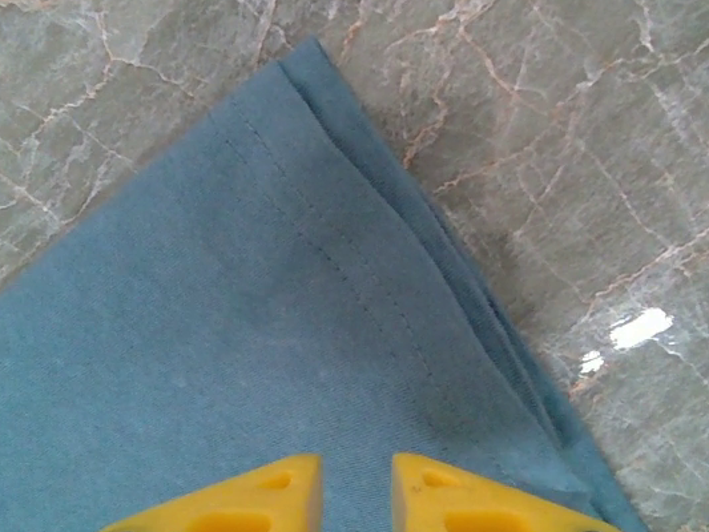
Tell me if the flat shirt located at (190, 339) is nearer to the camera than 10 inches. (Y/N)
Y

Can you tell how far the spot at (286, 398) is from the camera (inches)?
About 5.0 inches

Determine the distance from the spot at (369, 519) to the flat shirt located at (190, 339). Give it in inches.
About 2.6 inches

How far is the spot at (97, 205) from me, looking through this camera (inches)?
About 4.9 inches

